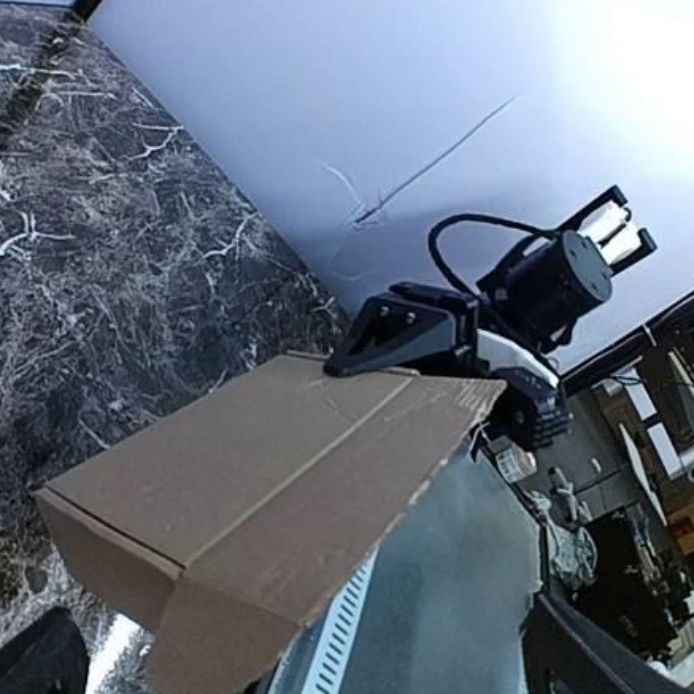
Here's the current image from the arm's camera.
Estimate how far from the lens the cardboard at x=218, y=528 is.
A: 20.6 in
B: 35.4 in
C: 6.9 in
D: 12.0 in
C: 6.9 in

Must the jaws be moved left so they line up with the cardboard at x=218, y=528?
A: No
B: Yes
B: Yes

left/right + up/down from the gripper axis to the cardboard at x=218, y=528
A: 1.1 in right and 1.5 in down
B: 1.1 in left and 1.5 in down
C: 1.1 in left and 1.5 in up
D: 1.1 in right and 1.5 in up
B: 1.1 in left and 1.5 in down

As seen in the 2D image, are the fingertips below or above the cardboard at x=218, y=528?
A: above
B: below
B: below

